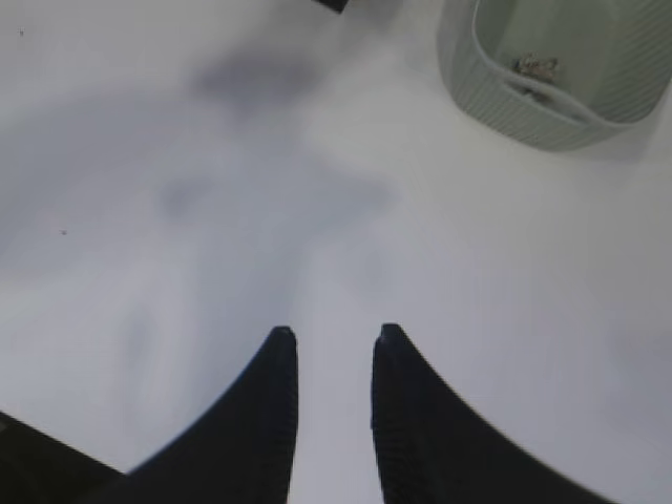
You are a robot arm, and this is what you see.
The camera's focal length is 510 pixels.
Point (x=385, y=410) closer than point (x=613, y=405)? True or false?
True.
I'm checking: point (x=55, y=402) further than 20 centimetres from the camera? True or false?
True.
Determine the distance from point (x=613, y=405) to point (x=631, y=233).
Around 14.4 centimetres.
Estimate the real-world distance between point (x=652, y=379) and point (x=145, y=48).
Around 49.8 centimetres.
